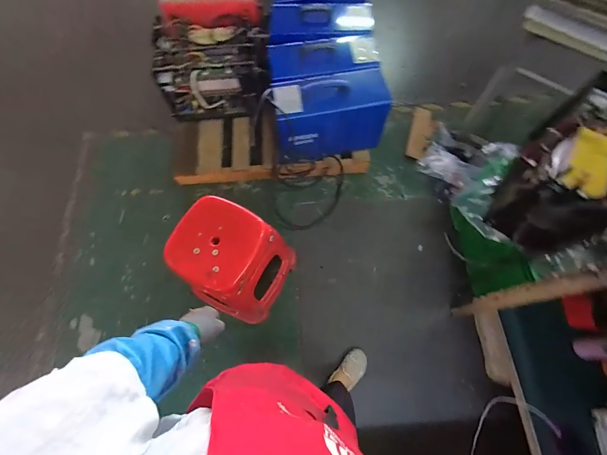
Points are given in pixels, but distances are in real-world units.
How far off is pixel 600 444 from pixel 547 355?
252 mm

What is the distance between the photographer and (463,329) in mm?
1280

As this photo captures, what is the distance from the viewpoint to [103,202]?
5.850 ft

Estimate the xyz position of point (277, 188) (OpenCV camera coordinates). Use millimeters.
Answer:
(-133, -197, 1459)

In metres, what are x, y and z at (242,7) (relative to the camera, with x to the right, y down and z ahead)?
(-0.312, -1.130, 1.475)

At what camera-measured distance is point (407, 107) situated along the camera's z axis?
1.789 m

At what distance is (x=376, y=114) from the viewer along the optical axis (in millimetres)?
1266

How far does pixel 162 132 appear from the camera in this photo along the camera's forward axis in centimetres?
196.6

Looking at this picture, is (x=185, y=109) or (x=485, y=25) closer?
(x=185, y=109)

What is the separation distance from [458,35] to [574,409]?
2.211 m

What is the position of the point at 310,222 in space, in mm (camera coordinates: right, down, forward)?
(35, -24, 1453)

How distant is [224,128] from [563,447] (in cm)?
182.2

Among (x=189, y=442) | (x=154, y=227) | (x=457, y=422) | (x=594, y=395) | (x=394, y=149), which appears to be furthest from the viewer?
(x=394, y=149)

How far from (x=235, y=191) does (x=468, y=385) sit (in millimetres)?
1431

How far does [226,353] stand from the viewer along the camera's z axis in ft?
4.196

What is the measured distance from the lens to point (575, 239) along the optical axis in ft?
2.714

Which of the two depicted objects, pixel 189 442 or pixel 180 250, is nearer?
pixel 189 442

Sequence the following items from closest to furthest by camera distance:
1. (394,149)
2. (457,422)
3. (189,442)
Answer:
(189,442)
(457,422)
(394,149)

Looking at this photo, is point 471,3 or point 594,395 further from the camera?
point 471,3

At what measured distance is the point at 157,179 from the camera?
6.654ft

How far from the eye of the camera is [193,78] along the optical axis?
4.372 ft

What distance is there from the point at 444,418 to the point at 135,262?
1.569 meters

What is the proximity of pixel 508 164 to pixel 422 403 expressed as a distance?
1066 millimetres
